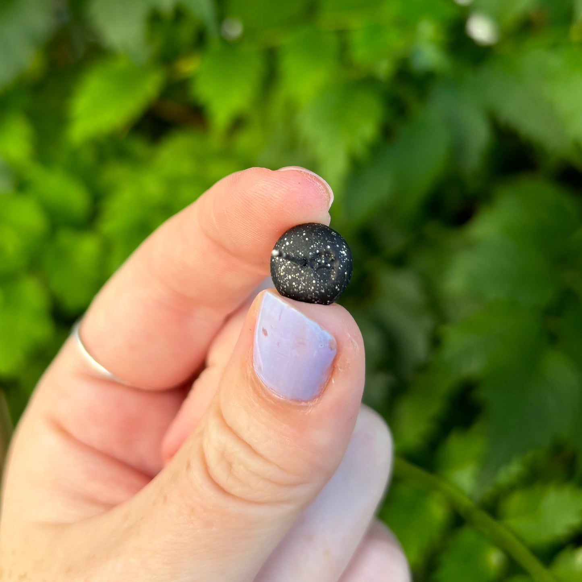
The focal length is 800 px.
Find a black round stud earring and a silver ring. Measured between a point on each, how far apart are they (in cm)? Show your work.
Black round stud earring: pixel (311, 264), depth ≈ 9.6 cm
Silver ring: pixel (92, 359), depth ≈ 12.3 cm
Difference across the image ≈ 3.6 cm
Depth difference = 12.3 − 9.6 = 2.7 cm
Straight-line distance = √(difference across the image² + depth difference²) = √(3.6² + 2.7²) = 4.5 cm
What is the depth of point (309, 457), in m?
0.09
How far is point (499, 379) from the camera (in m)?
0.13
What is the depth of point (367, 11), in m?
0.14
